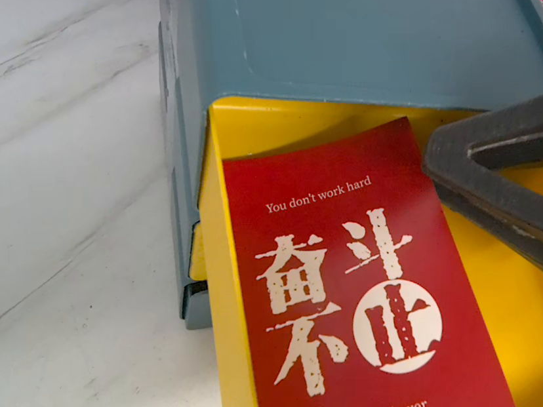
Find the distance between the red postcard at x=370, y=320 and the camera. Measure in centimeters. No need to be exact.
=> Depth: 14 cm.
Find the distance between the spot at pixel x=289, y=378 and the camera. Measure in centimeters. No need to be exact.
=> Depth: 14 cm.
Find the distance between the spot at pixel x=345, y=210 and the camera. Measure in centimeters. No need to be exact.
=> Depth: 16 cm.
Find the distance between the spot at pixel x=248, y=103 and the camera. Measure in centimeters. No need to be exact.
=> Depth: 15 cm.
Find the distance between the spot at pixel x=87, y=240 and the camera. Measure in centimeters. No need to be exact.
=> Depth: 34 cm.
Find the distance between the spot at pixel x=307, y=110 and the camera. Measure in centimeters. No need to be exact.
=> Depth: 16 cm.
